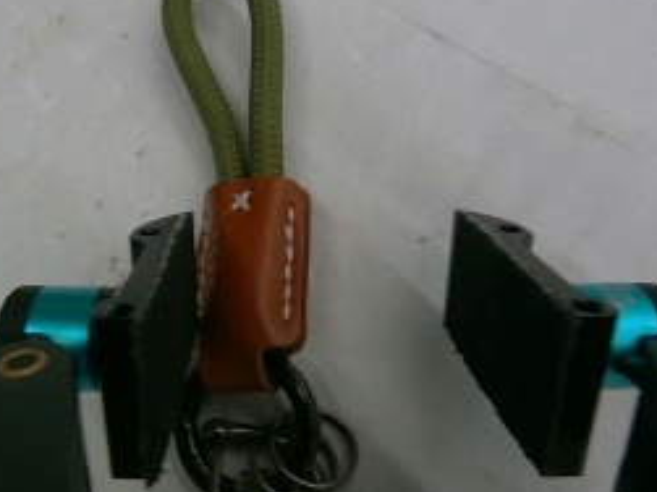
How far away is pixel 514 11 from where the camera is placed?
0.136 meters

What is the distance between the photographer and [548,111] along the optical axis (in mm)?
126

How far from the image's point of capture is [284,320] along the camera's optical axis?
0.101 meters

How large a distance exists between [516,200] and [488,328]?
4.3 centimetres

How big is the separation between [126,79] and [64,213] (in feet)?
0.122

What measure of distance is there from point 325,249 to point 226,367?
0.106 ft

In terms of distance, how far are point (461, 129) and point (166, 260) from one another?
0.246 feet

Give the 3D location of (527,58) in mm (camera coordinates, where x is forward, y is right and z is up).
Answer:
(131, 44, 42)

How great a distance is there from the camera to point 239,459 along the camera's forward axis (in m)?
0.102

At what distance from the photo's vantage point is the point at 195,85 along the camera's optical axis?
0.126 m

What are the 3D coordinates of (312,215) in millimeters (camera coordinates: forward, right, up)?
(120, -4, 6)

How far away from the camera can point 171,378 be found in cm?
7.6

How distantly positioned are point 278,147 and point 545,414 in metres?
0.073

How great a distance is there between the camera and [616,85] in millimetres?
127

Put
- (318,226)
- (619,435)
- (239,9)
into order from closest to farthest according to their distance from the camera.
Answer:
(619,435) < (318,226) < (239,9)

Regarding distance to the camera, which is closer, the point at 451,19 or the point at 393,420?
the point at 393,420

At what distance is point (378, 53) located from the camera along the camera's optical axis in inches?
5.26

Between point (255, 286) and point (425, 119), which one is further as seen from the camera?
point (425, 119)

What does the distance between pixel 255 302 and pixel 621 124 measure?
85 mm

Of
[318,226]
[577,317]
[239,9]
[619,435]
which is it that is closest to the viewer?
[577,317]

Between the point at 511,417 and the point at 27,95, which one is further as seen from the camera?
the point at 27,95

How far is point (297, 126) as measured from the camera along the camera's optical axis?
128 mm

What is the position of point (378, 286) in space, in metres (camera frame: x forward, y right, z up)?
(0.114, 0.009, -0.008)
